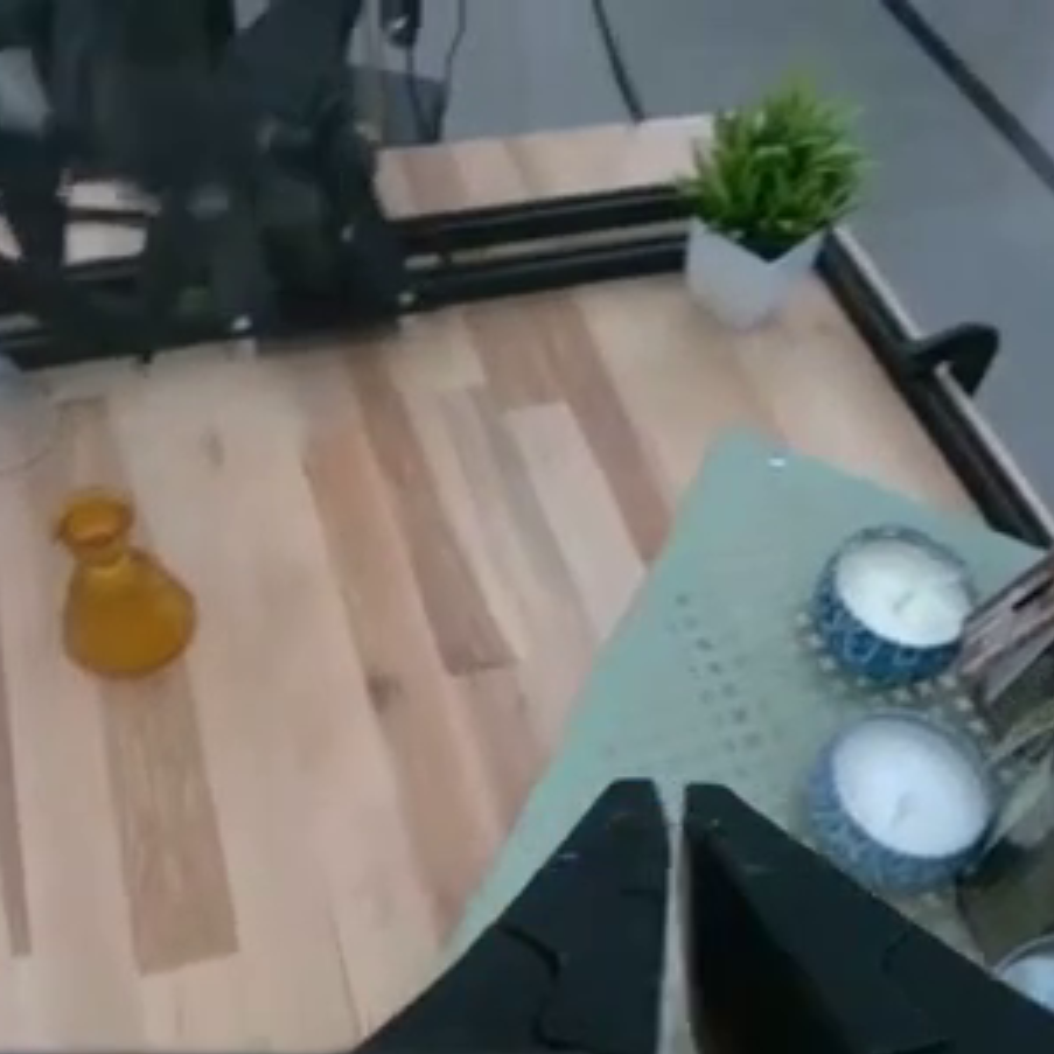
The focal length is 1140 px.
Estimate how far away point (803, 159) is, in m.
0.697
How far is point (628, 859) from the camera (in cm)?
8.5
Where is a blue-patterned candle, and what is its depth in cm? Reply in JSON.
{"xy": [894, 597], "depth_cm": 44.0}
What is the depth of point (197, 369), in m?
0.723
